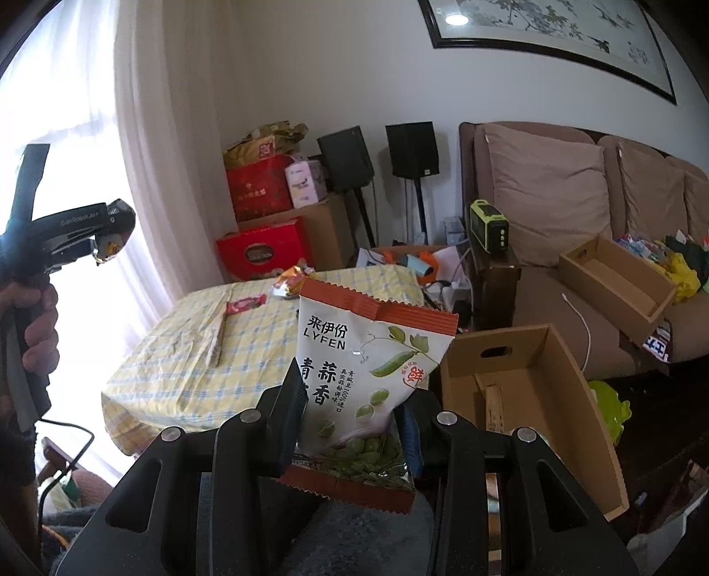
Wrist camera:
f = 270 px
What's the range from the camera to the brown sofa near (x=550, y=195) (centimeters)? 68.8cm.
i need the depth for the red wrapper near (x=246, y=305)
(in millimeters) 530mm.
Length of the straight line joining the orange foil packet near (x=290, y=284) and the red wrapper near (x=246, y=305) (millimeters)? 114mm.
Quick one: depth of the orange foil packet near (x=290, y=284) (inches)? 19.6in.
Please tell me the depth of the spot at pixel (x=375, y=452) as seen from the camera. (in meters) 0.092m.
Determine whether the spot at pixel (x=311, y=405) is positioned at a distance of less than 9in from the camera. Yes.
